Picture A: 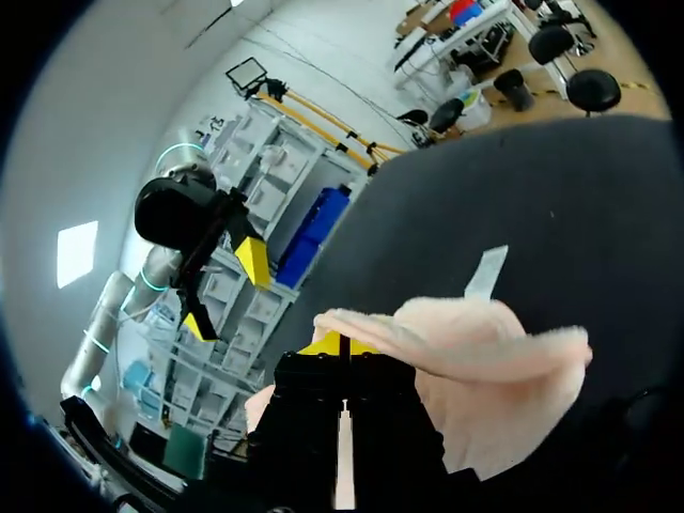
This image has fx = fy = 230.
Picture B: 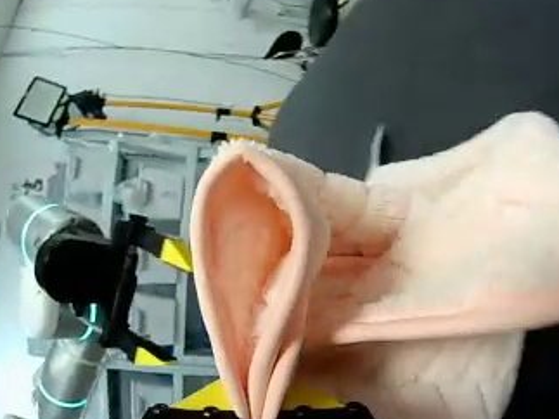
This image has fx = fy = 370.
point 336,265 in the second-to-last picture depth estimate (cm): 49.6
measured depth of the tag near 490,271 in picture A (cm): 15.2
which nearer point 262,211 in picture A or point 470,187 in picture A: point 470,187 in picture A
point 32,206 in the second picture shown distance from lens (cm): 44.2
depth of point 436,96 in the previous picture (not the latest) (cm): 174.3
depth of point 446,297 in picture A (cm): 19.1
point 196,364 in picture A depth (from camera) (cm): 170.3
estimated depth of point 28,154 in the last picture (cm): 204.3
